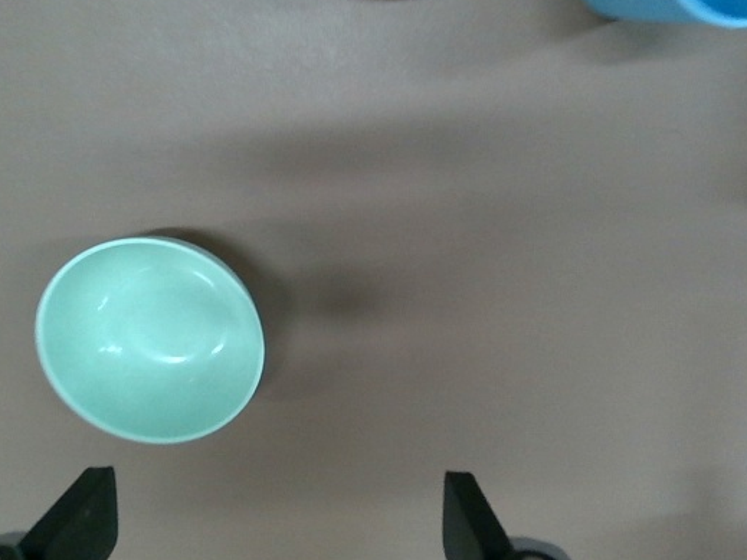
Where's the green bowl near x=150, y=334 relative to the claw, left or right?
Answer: Left.
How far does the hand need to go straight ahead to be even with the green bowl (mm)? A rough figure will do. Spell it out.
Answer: Two hundred nineteen millimetres.
